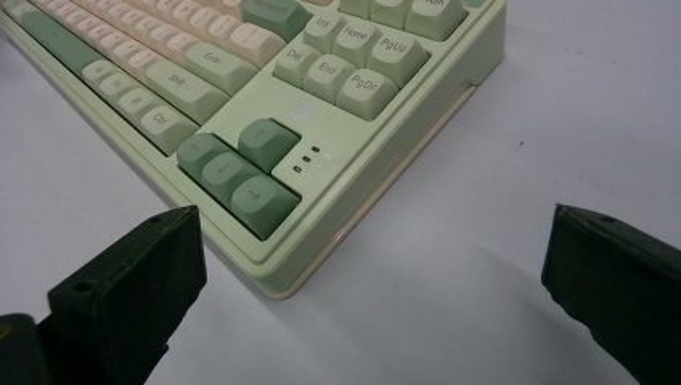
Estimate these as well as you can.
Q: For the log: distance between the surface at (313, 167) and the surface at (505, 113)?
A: 8.7 cm
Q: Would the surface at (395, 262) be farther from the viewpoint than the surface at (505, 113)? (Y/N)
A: N
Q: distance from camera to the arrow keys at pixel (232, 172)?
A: 12.3 cm
